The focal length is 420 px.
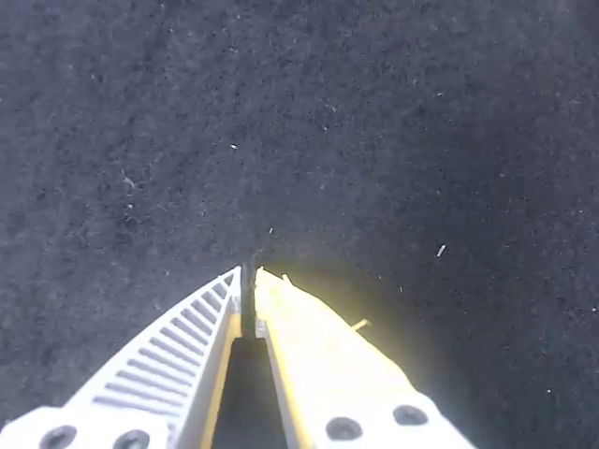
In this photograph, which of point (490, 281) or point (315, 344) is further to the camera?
point (490, 281)

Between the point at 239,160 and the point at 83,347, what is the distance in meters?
0.072

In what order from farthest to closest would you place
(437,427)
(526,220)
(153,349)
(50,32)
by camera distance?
(526,220), (50,32), (153,349), (437,427)

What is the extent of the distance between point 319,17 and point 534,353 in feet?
0.440

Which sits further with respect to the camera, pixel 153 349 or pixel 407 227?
pixel 407 227

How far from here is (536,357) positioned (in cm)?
14.6

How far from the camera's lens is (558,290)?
14.8 cm

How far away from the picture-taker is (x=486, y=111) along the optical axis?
0.147 meters

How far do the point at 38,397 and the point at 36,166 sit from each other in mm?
67

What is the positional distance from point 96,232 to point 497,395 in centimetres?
13.9

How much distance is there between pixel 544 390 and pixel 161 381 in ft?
0.430

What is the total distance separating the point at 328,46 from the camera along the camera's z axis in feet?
0.459

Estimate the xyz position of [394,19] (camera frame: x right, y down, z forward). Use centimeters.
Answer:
(3.6, -6.7, 14.3)

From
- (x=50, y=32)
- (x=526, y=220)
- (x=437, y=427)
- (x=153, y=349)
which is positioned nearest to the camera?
(x=437, y=427)

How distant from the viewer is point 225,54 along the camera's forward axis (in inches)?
5.27

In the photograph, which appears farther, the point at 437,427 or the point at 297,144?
the point at 297,144

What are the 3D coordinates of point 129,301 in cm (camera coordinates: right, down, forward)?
(-4.7, 2.5, 12.7)

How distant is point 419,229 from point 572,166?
6.2 centimetres

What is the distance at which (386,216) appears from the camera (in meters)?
0.140

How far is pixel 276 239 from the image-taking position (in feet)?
0.441

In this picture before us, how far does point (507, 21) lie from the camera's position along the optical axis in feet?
0.490

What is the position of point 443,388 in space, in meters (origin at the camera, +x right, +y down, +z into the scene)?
(0.051, 0.055, 0.140)

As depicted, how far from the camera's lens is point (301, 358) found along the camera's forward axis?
3.49 inches
